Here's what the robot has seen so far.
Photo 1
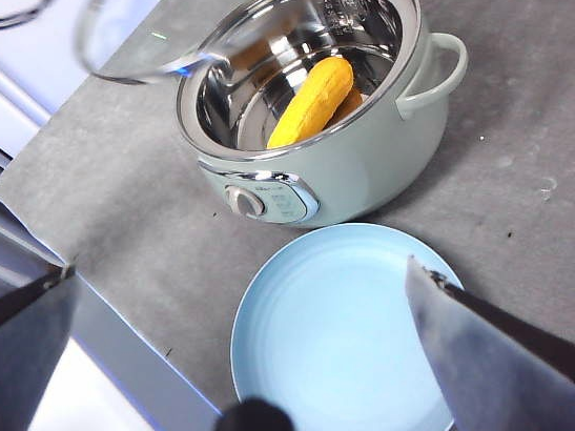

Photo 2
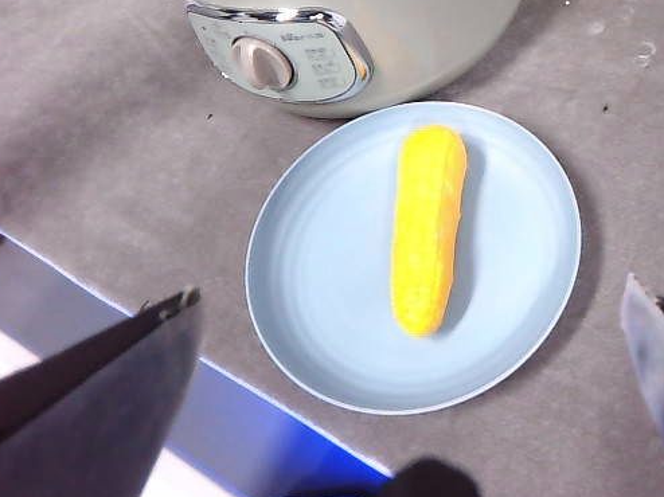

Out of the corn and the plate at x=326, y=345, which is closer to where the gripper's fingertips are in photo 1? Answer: the plate
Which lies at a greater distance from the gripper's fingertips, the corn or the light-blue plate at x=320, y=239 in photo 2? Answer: the light-blue plate
